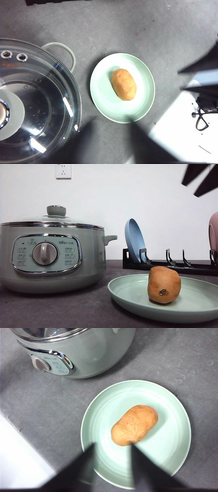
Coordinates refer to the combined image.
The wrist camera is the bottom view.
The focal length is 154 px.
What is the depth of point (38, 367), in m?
0.297
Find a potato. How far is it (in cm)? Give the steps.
Pixel: (135, 424)
Opposite edges: (116, 443), (152, 407)
Size in the image = √((152 − 116)² + (443 − 407)²) = 51 px
Physical size ≈ 8.8 cm
Depth = focal length × physical size ÷ size in the image = 154 × 8.8 ÷ 51 = 26.6 cm
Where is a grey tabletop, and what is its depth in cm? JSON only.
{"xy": [51, 406], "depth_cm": 36.6}
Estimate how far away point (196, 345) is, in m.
0.336
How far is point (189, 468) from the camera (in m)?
0.268
